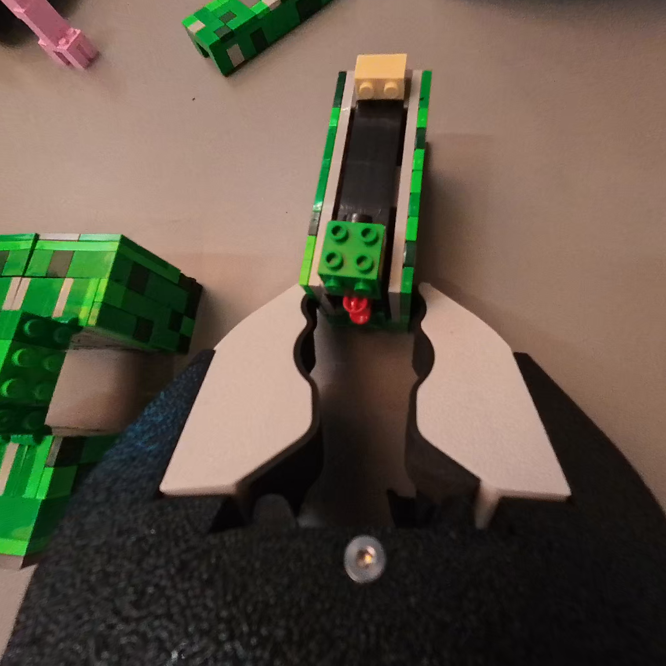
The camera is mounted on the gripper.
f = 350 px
1. Give me the direct distance from the spot at pixel column 415, row 188 to the spot at pixel column 442, row 66. Measure in centimeters. A rough figure will do.
The distance is about 12 cm.
2. Work out how far the spot at pixel column 229, row 267 is from the camera's viewpoint. Measure in centimeters. A rough figure will do.
It's about 17 cm away.
3. Give me the depth of the spot at pixel column 415, row 188. Measure in centimeters. A rough figure will do.
Roughly 10 cm.
4. Relative to the camera, is the spot at pixel column 502, row 343 farther off than the spot at pixel column 169, row 205? Return a boolean.
false
5. Which is more close to camera, the spot at pixel column 575, row 449 or the spot at pixel column 442, row 66?
The spot at pixel column 575, row 449 is in front.
6. i need the depth for the spot at pixel column 513, row 180
Measure in centimeters. A rough figure will do.
It's roughly 15 cm from the lens.
7. I want to know how far the spot at pixel column 502, row 343 is from the spot at pixel column 229, row 267. Measure in centimeters. A rough figure will do.
Close to 12 cm.
